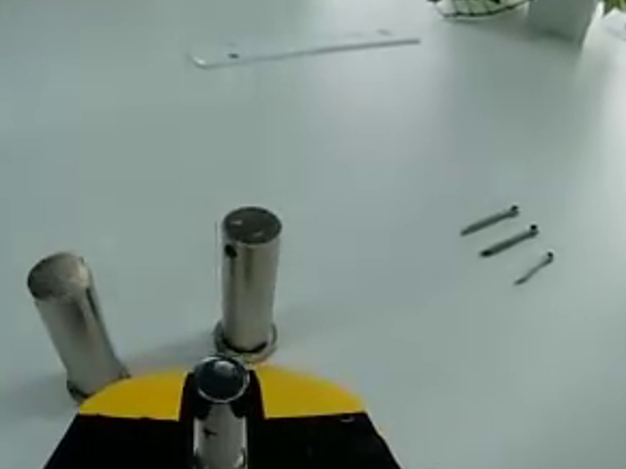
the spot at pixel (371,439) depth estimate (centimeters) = 8.4
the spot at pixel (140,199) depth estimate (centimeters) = 24.5
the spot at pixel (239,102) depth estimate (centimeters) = 34.8
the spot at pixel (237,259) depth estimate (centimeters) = 14.5
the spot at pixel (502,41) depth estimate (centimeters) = 60.9
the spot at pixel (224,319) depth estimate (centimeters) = 17.2
